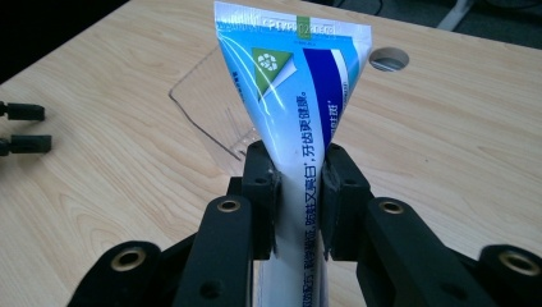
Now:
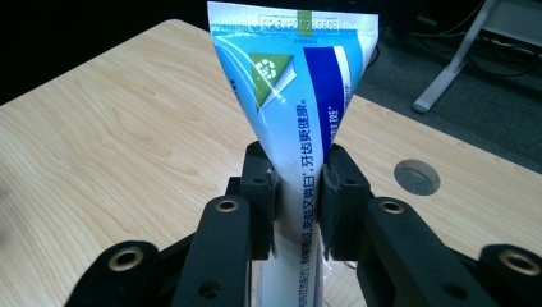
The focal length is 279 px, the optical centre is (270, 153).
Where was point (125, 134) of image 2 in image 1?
[141, 65]
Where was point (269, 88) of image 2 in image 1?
moved
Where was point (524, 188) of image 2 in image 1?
[484, 54]
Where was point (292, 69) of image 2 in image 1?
moved
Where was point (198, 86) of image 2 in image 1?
[198, 22]
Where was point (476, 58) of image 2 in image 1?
out of view
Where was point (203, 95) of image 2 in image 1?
[203, 27]
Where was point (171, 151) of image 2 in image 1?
[179, 70]
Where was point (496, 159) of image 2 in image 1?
[462, 36]
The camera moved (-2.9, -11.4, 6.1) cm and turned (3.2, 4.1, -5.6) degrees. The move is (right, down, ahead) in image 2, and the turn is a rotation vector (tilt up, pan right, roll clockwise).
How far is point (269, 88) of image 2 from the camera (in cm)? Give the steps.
Match in image 1: it moved, so can't triangulate
Depth ~ 8.4 cm
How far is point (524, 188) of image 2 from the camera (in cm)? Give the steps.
Match in image 1: (484, 54)
Lens distortion: small
Without the rotation = (484, 54) rotated by (-3.2, -4.1, 5.6) degrees = (458, 95)
Shift in y = 95 - 188 = -93 px
Pixels from centre = 95 - 153 = -58 px
Depth = (focal length * move down - pixels from centre * move ahead) / shift = (279 * (-11.4) - (-58) * 6.1) / (-93) = (-3180.6 - (-353.8)) / (-93) = -2826.8 / (-93) = 30.4 cm
